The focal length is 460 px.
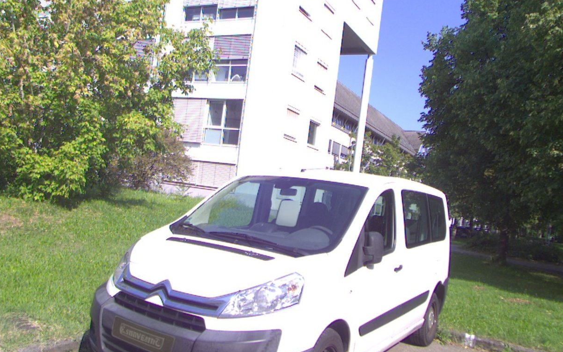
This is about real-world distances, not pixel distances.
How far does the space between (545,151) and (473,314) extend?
5.23 metres

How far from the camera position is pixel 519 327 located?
254 inches

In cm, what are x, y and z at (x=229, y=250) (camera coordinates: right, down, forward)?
(-38, 53, 333)

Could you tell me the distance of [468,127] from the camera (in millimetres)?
17663

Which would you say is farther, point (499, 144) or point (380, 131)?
point (380, 131)

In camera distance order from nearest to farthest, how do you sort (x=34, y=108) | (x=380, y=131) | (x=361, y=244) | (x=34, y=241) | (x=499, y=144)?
(x=361, y=244), (x=34, y=241), (x=34, y=108), (x=499, y=144), (x=380, y=131)

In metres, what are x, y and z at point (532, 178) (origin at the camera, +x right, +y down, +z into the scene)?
(6.84, 0.10, 12.99)

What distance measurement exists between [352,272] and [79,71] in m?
8.57

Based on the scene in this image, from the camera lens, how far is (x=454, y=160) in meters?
19.0

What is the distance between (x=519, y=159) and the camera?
1310cm

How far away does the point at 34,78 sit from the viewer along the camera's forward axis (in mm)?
9937

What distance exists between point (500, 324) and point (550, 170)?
549 centimetres

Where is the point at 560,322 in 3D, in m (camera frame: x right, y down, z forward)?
(4.55, 2.31, 7.64)

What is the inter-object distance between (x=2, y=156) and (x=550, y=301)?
39.0 ft

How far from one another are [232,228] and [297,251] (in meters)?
0.92

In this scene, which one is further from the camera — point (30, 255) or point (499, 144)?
point (499, 144)

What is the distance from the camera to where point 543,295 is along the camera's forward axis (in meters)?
11.1

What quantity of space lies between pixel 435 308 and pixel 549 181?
6.63 meters

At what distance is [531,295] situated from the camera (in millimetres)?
10859

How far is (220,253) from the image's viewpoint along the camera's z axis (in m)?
3.27

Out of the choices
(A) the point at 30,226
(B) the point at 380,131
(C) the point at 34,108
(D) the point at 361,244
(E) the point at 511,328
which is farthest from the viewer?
(B) the point at 380,131

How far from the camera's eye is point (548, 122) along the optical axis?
10521mm
